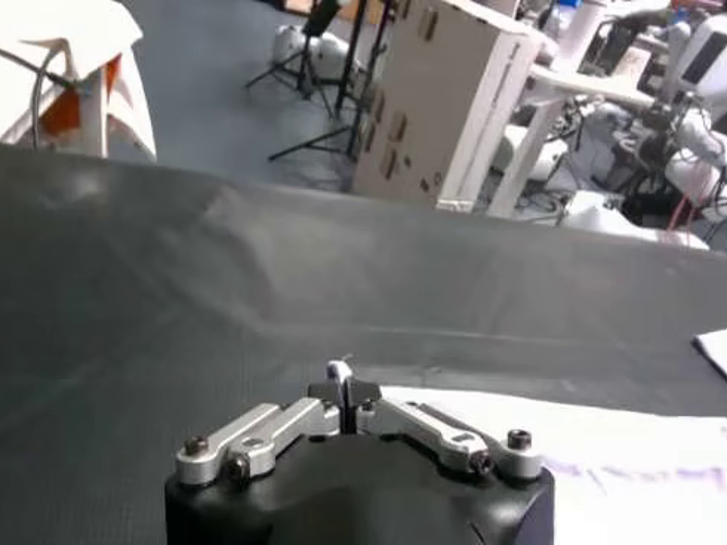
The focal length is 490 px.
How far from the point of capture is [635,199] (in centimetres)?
217.6

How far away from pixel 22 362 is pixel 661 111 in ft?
5.61

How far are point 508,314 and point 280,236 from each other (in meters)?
0.18

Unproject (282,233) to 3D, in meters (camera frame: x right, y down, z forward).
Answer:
(-0.063, -0.030, 0.368)

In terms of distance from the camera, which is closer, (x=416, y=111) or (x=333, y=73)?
(x=416, y=111)

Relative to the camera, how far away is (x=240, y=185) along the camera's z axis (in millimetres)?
406

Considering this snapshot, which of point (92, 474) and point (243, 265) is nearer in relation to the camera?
point (92, 474)

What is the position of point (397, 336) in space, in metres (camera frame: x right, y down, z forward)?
(0.021, 0.041, 0.314)

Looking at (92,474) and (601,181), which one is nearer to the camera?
(92,474)

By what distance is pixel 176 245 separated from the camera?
1.060 ft

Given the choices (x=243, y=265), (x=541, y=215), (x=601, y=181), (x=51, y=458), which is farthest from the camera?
(x=601, y=181)

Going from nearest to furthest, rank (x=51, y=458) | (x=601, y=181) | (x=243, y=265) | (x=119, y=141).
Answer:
1. (x=51, y=458)
2. (x=243, y=265)
3. (x=119, y=141)
4. (x=601, y=181)

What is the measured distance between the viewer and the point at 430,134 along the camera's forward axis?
1.36 m

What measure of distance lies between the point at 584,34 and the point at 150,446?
135.2 centimetres

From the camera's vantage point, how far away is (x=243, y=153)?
2.26 meters

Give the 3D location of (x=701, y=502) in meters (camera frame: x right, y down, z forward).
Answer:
(0.182, 0.125, 0.277)

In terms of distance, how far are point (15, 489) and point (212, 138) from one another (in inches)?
91.18

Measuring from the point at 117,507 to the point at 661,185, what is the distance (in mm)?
2377

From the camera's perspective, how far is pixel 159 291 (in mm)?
286

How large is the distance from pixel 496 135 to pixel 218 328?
108.7cm

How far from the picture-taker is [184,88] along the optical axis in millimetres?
2697

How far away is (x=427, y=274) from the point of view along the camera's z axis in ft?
1.24

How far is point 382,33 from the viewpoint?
1938 mm
